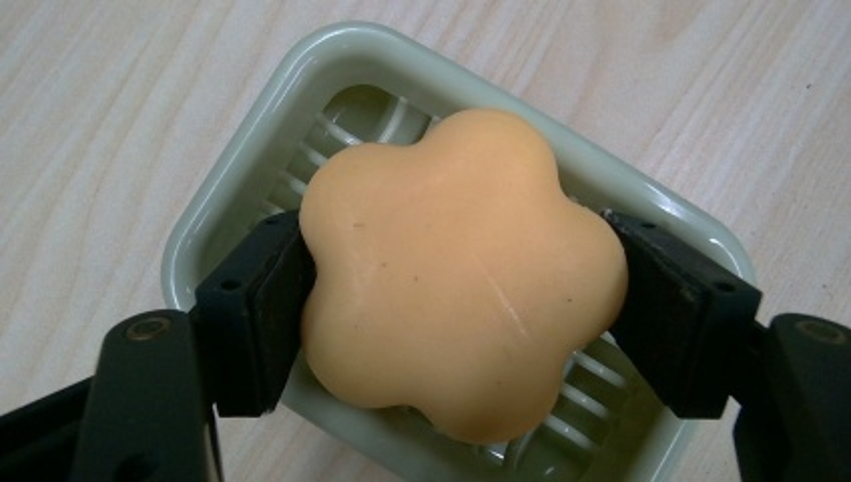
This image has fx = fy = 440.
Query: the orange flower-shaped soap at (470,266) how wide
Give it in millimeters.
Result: 57
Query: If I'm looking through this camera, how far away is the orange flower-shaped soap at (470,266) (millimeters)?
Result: 76
